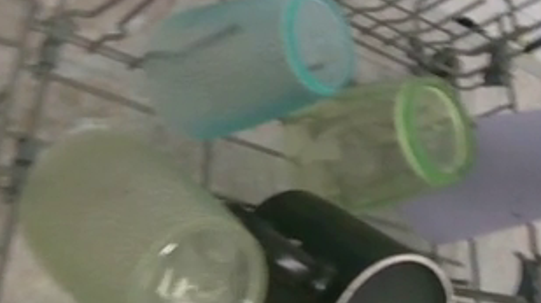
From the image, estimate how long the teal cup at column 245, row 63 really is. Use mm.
117 millimeters
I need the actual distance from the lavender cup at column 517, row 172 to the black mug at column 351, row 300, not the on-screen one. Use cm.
16.3 centimeters
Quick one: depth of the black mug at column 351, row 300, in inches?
12.4 inches
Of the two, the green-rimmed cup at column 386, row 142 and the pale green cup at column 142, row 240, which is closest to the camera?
the pale green cup
